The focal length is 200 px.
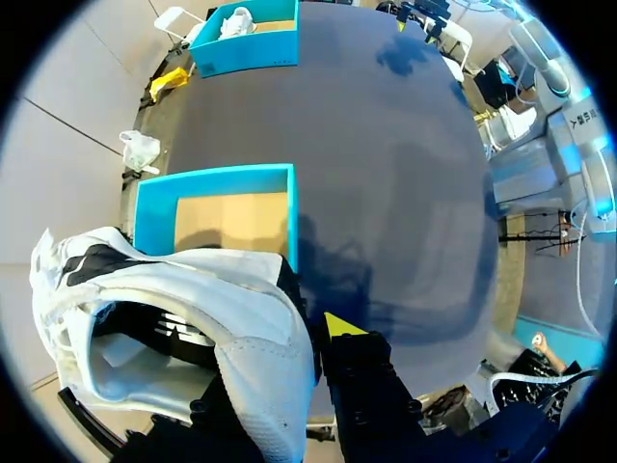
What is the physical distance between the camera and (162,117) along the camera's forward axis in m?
0.429

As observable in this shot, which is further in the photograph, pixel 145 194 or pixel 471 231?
pixel 471 231

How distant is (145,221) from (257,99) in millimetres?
400

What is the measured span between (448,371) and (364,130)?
2.473ft

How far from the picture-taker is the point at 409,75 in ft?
1.508

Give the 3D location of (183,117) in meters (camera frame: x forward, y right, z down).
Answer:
(0.430, -0.352, -0.339)

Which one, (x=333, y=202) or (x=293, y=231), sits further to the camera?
(x=333, y=202)

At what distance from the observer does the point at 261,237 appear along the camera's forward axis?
413mm

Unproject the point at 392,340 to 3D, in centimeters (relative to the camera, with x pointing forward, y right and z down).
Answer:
(41.8, 20.8, 25.3)

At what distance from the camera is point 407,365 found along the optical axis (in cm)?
41.6

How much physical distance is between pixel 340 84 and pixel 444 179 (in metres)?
0.387

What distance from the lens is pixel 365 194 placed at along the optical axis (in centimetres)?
43.2

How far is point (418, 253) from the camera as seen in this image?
16.91 inches

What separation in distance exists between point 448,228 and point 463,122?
403 mm

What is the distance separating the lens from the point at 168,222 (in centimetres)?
37.7

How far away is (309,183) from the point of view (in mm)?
429

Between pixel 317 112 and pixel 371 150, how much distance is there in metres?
0.164

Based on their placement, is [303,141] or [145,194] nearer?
[145,194]

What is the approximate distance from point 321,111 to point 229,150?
0.801 ft

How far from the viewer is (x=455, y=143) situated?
450 millimetres

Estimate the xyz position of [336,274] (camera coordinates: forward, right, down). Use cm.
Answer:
(42.1, 6.3, 8.1)
